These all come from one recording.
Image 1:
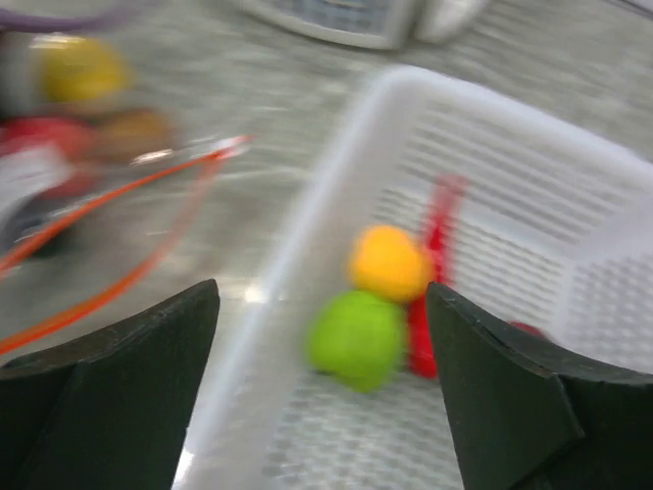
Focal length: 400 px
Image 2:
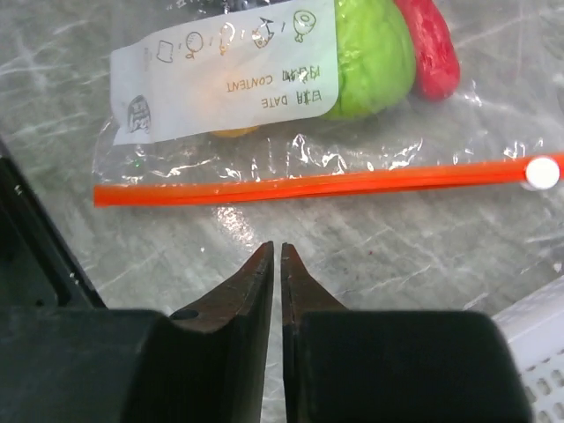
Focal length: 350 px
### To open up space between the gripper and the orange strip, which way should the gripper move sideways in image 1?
Right

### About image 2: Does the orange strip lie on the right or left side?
Right

